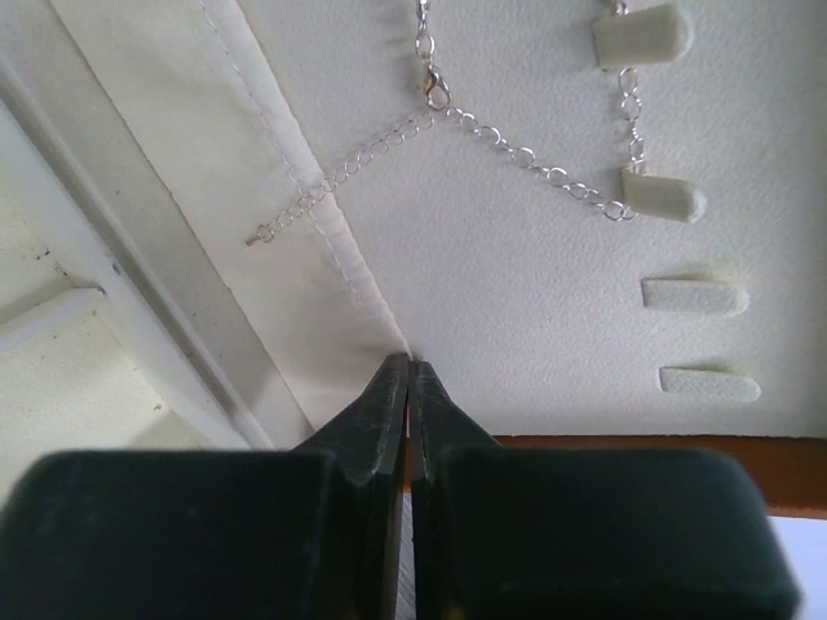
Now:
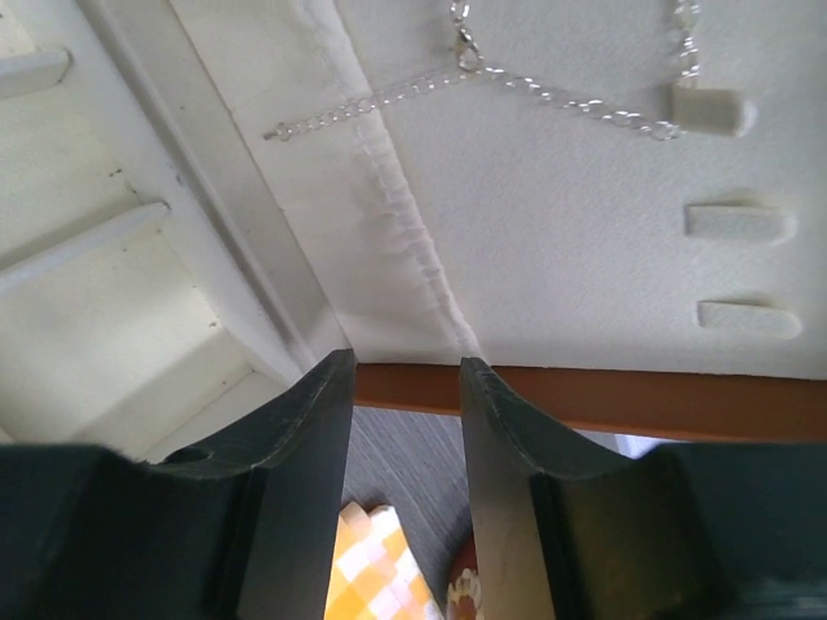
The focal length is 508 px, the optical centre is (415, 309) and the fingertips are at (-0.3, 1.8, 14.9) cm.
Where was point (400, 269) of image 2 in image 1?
[359, 345]
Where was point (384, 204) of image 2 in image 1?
[340, 282]
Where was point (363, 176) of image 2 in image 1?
[317, 255]
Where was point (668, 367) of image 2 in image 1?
[634, 430]
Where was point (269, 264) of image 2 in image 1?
[216, 344]
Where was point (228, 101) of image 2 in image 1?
[167, 181]
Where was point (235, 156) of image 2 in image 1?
[176, 236]
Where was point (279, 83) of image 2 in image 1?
[223, 164]
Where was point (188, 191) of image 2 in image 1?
[125, 278]
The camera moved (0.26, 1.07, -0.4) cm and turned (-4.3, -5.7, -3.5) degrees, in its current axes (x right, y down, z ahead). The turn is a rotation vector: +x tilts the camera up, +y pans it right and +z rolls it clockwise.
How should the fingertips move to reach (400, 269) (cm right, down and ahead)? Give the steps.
Same point in image 1: (359, 345)
Lens distortion: small
With the camera's turn undone = (359, 345) rotated by (4.3, 5.7, 3.5) degrees = (409, 305)
Shift in y = 305 - 269 = 36 px
Pixels from centre = 305 - 309 = -4 px
Depth = (focal length * move down - pixels from centre * move ahead) / shift = (508 * 1.07 - (-4) * (-0.4)) / 36 = (543.56 - 1.6) / 36 = 541.96 / 36 = 15.1 cm
Right of the camera = (x - centre x) * depth / focal length = (400 - 415) * 15.1 / 508 = -0.4 cm
Down from the camera = (y - centre y) * depth / focal length = (269 - 309) * 15.1 / 508 = -1.2 cm
Offset = (right, down, depth) - fingertips = (-0.4, -1.2, 15.1) - (-0.3, 1.8, 14.9) = (-0.1, -3.0, 0.2) cm
Between the fingers? no
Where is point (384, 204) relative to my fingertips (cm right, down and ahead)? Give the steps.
Same point in image 1: (340, 282)
Lens distortion: small
With the camera's turn undone = (340, 282) rotated by (4.3, 5.7, 3.5) degrees = (394, 241)
Shift in y = 241 - 204 = 37 px
Pixels from centre = 241 - 309 = -68 px
Depth = (focal length * move down - pixels from centre * move ahead) / shift = (508 * 1.07 - (-68) * (-0.4)) / 37 = (543.56 - 27.2) / 37 = 516.36 / 37 = 14.0 cm
Right of the camera = (x - centre x) * depth / focal length = (384 - 415) * 14.0 / 508 = -0.9 cm
Down from the camera = (y - centre y) * depth / focal length = (204 - 309) * 14.0 / 508 = -2.9 cm
Offset = (right, down, depth) - fingertips = (-0.9, -2.9, 14.0) - (-0.3, 1.8, 14.9) = (-0.6, -4.7, -0.9) cm
Between the fingers? no
